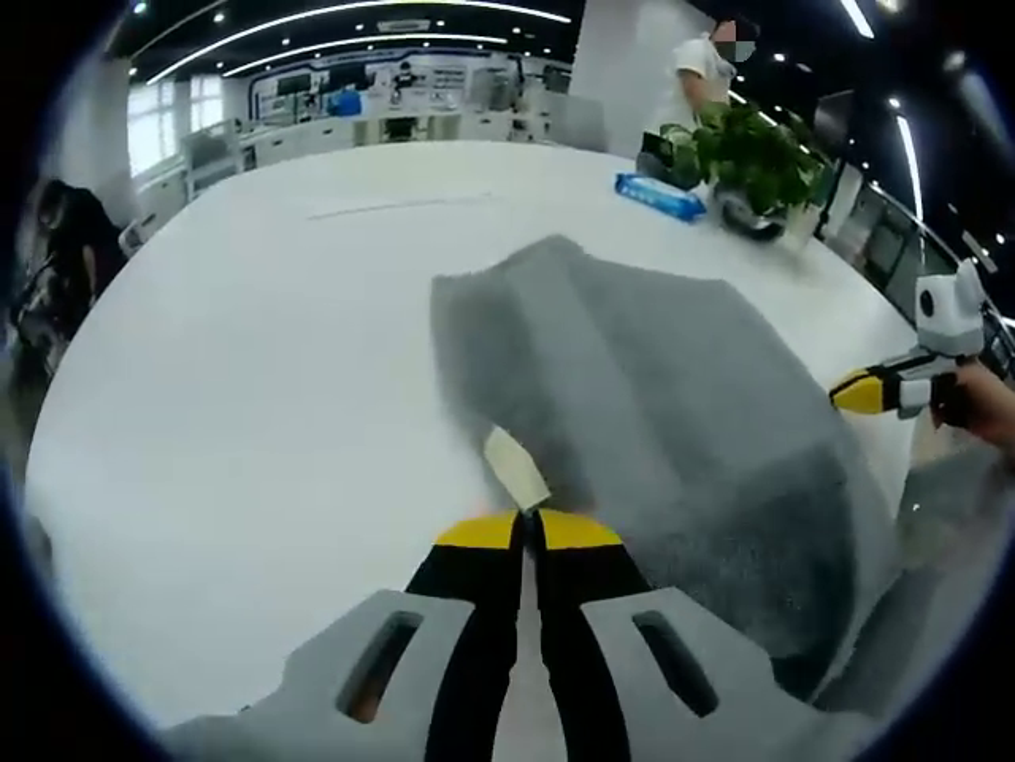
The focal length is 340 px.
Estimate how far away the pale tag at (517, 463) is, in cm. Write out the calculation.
Real span ≈ 1.7 cm
Endpoints: (498, 478), (530, 455)
Apparent span = √((530 - 498)² + (478 - 455)²) = 39 px
Depth = focal length × real span / apparent span = 340 × 1.7 / 39 = 14.8 cm
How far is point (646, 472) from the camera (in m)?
0.14
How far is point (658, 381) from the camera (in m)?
0.19
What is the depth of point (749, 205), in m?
0.48
